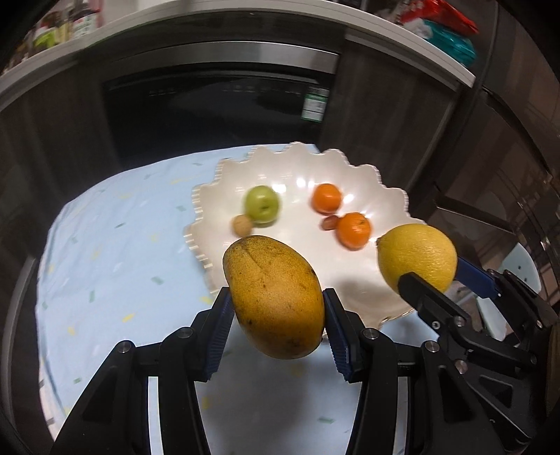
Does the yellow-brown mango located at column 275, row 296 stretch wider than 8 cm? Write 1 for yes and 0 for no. 0
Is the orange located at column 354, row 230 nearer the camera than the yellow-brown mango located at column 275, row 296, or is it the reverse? the yellow-brown mango
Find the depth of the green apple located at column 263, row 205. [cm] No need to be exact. 26 cm
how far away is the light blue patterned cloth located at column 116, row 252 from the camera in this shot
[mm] 229 mm
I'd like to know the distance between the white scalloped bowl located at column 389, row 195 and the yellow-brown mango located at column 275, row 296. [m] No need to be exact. 0.26 m
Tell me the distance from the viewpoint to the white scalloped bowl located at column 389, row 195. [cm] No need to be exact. 28 cm
